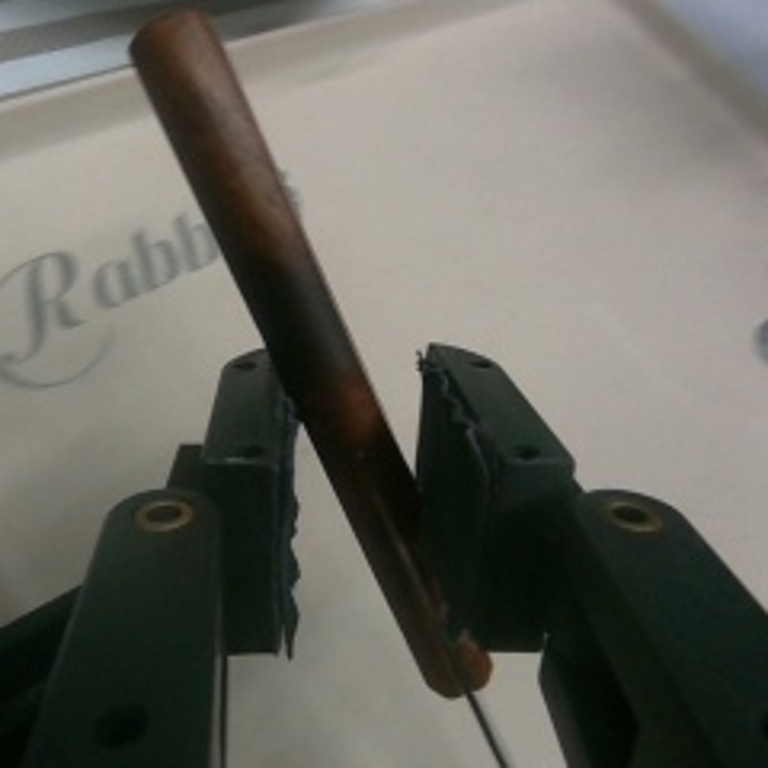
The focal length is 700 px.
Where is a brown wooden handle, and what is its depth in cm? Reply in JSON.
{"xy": [180, 59], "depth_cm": 8.0}
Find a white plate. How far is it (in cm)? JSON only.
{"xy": [571, 212], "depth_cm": 25.2}
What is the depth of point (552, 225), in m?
0.244
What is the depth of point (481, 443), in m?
0.082
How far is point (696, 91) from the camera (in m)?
0.331
